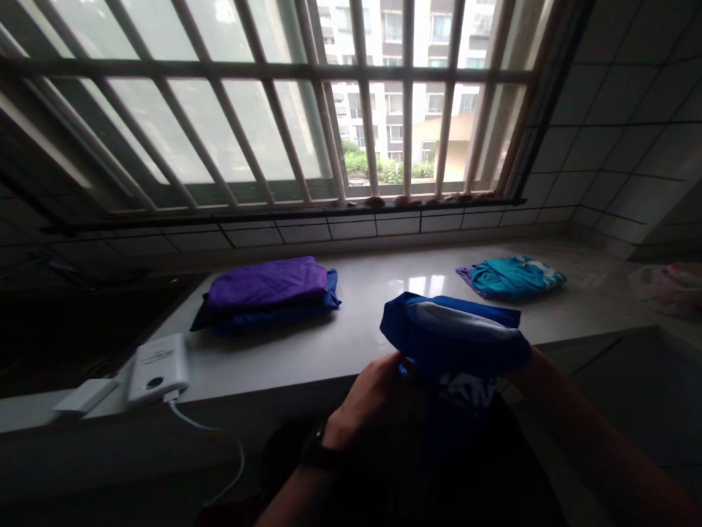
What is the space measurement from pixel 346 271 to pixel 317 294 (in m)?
0.30

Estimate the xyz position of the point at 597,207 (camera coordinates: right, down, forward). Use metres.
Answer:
(0.829, -0.257, 0.638)

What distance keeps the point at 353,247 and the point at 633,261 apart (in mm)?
883

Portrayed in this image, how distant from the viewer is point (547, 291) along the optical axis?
47.0 cm

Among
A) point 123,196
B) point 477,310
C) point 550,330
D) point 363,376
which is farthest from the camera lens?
point 123,196

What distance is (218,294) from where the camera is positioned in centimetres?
50.2

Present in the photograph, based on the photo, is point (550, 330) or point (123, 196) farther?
point (123, 196)

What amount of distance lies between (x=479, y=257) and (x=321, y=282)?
499mm

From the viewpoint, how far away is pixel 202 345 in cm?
50.3

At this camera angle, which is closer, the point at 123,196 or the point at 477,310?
the point at 477,310

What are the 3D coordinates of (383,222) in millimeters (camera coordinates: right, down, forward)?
(109, -176, 756)

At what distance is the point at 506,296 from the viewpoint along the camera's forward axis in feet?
1.55

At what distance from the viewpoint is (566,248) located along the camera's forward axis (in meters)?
0.64

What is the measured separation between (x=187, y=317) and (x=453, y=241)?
0.81 metres

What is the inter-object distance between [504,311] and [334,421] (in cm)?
26.5

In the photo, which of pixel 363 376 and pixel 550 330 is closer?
pixel 363 376

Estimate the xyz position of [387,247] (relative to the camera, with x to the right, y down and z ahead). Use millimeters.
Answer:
(131, -77, 822)

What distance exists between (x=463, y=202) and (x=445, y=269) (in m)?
0.30

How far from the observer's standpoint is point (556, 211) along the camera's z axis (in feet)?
2.38

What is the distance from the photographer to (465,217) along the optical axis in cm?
74.3

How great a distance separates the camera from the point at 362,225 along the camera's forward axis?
763mm

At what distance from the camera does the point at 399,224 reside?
2.486ft

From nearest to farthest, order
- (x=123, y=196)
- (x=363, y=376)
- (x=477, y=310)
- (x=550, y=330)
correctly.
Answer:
1. (x=477, y=310)
2. (x=363, y=376)
3. (x=550, y=330)
4. (x=123, y=196)
